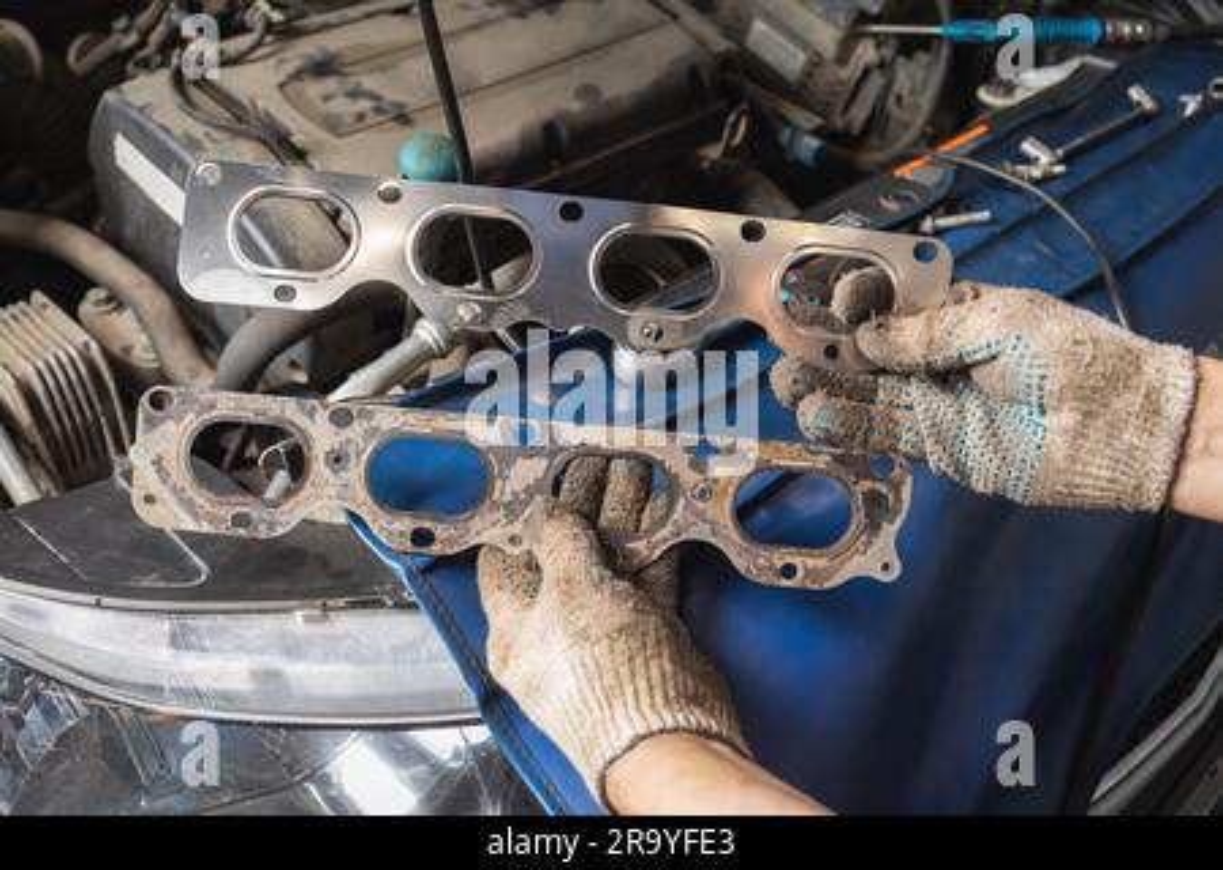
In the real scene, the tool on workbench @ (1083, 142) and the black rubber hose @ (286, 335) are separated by 521 mm, point to point.
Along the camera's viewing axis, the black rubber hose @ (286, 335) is 1023 mm out.
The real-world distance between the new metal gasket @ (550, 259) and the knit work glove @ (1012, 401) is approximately 237 mm.
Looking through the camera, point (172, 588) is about 945 mm away.
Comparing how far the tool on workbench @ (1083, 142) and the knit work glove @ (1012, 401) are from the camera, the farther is the tool on workbench.
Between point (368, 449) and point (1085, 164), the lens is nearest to point (368, 449).
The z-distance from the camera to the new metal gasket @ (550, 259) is 909 mm.
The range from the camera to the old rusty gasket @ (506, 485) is 908 mm.
